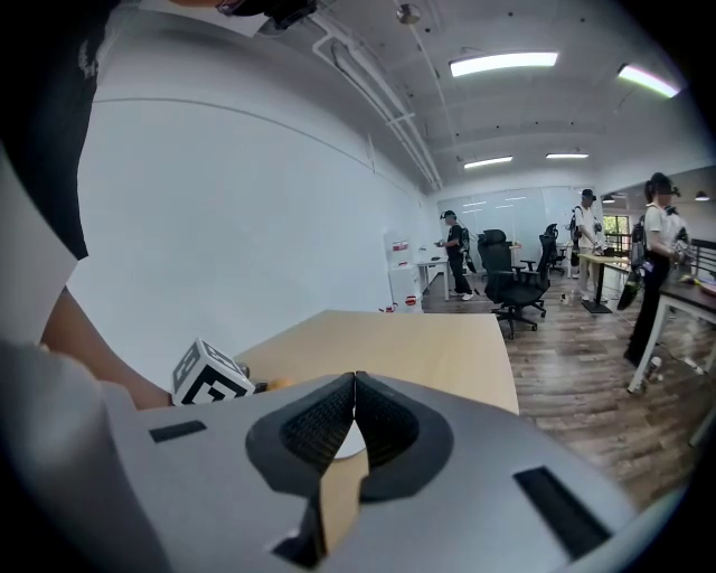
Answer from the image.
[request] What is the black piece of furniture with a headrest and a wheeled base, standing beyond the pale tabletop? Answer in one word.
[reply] Chair
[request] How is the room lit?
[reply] The room is brightly lit by long white lights on the ceiling.
[request] The spot at column 350, row 441 — depth?
[reply] 24.7 centimeters
[request] I'm trying to figure out if the point at column 307, row 210 or the point at column 364, row 204 is closer to the camera. Which?
[reply] The point at column 307, row 210
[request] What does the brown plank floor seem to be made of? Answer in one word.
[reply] Wood
